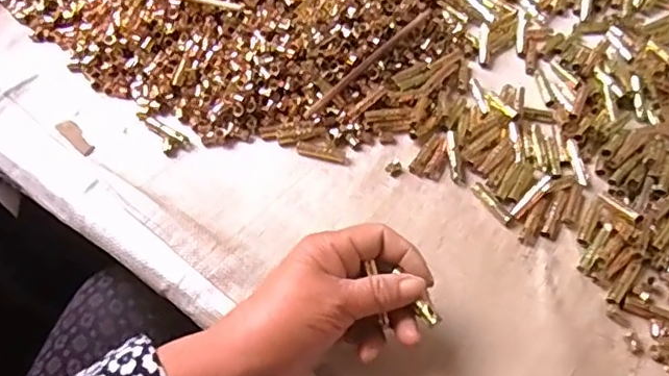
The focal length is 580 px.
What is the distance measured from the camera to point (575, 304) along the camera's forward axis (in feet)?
1.316

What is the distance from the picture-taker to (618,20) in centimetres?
58.5

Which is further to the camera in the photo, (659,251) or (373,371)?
(659,251)

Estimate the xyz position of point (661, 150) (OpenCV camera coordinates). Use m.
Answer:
(0.263, -0.030, 0.468)

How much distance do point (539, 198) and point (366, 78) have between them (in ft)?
0.566

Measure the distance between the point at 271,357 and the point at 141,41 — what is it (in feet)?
1.083

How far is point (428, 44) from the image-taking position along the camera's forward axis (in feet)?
1.748

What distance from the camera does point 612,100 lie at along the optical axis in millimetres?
506

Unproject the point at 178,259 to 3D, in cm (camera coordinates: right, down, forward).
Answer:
(-10.8, 5.0, 40.4)

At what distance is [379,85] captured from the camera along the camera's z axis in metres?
0.497

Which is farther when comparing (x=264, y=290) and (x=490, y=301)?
(x=490, y=301)

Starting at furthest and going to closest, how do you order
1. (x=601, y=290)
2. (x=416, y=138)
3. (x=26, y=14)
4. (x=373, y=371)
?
(x=26, y=14) > (x=416, y=138) > (x=601, y=290) > (x=373, y=371)

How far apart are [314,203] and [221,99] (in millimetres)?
120

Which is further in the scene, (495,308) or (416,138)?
(416,138)

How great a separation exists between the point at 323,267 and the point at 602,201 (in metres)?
0.247

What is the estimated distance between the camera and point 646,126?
49.8 centimetres

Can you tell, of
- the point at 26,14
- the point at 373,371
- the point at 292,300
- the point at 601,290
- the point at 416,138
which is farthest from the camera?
the point at 26,14

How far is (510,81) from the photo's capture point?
534mm

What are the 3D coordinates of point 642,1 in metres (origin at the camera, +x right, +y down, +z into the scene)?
(0.316, -0.191, 0.596)

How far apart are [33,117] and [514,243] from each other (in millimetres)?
394

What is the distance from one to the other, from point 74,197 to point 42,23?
8.45 inches

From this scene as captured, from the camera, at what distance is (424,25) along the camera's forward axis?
540mm

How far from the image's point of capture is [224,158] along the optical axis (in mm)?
469
